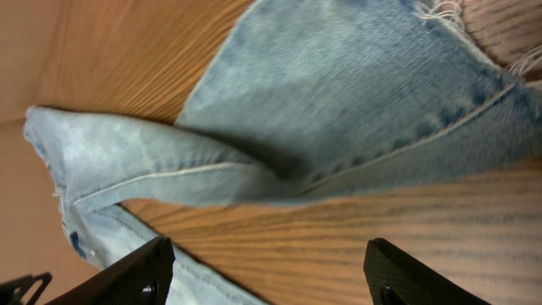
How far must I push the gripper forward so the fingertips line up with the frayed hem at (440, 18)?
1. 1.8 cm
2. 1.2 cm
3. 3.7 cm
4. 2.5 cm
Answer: 3. 3.7 cm
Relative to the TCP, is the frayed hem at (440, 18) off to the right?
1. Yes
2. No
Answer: 1. Yes
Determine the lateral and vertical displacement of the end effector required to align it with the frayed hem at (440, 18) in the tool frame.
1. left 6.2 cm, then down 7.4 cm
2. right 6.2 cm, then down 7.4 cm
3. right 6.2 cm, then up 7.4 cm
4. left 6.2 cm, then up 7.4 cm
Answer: 3. right 6.2 cm, then up 7.4 cm
